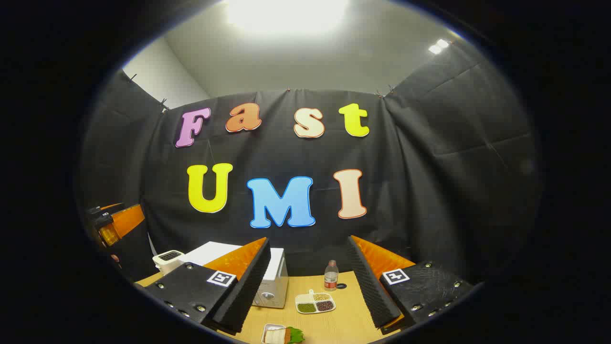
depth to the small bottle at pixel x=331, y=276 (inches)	20.2
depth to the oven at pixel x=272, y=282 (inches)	14.4
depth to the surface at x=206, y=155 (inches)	30.0
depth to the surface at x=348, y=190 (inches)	31.9
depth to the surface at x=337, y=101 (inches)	36.7
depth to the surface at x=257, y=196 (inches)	30.3
